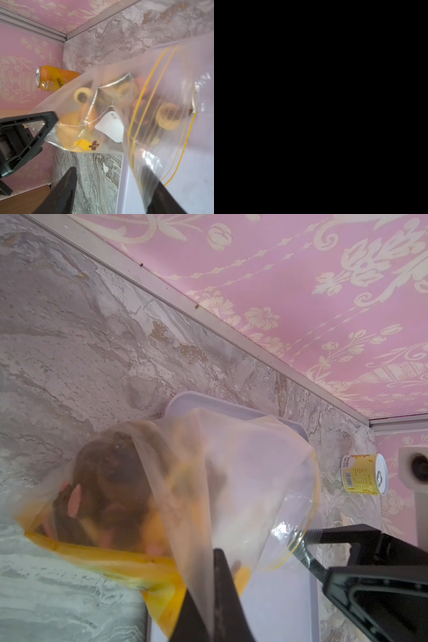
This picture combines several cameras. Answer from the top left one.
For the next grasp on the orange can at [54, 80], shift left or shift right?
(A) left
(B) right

A

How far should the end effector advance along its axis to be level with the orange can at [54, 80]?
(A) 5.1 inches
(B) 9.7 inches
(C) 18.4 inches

B

